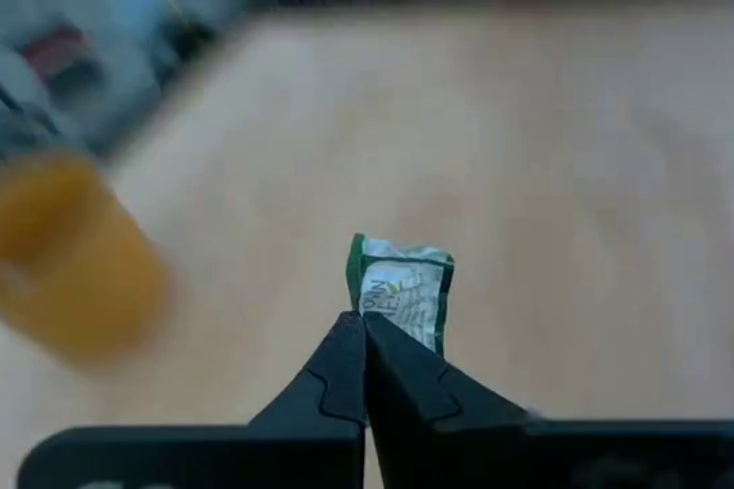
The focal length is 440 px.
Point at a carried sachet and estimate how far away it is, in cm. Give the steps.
Location: (401, 291)
Endpoints: (348, 285), (446, 303)
Size in the image = sqrt((446 - 348)**2 + (303 - 285)**2) = 100 px
Physical size ~ 2.7 cm
Distance = focal length * physical size / size in the image = 440 * 2.7 / 100 = 11.9 cm
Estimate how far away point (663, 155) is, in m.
0.291
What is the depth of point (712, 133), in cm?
29.4
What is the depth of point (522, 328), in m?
0.240
